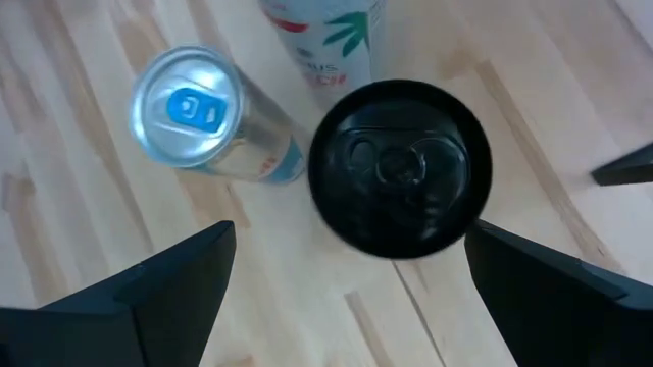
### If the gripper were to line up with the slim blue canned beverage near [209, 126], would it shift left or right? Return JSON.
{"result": "left"}

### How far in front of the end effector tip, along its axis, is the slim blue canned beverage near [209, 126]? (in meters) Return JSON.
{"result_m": 0.036}

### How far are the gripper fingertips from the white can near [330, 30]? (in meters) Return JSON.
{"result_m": 0.079}

